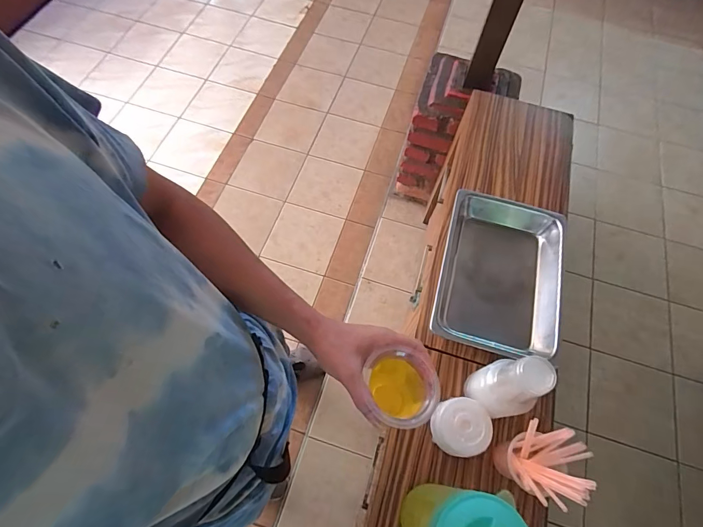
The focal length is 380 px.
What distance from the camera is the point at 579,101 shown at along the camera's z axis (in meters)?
1.981

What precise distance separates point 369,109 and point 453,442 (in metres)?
1.757

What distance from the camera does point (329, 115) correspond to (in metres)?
1.956

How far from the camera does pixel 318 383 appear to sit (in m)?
1.414

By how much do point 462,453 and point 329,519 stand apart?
67.6 cm

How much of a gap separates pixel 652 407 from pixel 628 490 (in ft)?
0.977

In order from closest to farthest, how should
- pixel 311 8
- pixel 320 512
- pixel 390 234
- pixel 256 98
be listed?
pixel 320 512
pixel 390 234
pixel 256 98
pixel 311 8

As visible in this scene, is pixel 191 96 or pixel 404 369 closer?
pixel 404 369

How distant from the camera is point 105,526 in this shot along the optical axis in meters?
0.237

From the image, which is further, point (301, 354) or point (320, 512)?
point (301, 354)

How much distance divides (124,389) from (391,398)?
1.097ft

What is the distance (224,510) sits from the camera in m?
0.458

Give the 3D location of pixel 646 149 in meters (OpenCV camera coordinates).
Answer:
(1.422, -0.551, 1.834)

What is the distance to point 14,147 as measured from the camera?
8.44 inches

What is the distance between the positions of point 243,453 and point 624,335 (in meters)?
1.521

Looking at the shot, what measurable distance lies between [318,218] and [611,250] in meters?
1.231

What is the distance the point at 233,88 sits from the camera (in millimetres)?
2032

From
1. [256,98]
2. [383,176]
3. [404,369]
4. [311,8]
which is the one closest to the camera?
[404,369]

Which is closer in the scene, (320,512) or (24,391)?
(24,391)

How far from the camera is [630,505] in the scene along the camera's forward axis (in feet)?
3.887

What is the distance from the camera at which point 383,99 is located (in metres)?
2.038

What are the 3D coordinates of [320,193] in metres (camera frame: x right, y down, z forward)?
(-0.145, -0.322, 1.755)

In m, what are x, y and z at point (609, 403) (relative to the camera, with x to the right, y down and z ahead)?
(0.889, 0.481, 1.310)
